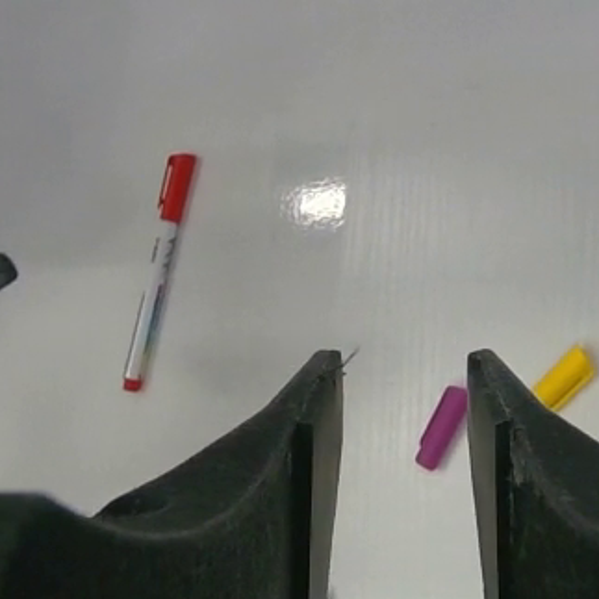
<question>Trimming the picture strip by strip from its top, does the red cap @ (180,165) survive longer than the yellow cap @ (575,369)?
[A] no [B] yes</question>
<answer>[A]</answer>
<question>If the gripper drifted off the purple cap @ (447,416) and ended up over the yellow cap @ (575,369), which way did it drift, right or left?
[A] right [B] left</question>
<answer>[A]</answer>
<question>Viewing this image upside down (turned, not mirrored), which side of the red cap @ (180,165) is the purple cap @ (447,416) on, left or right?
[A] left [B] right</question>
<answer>[A]</answer>
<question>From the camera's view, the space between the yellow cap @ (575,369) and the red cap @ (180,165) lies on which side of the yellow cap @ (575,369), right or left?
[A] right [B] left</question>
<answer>[B]</answer>
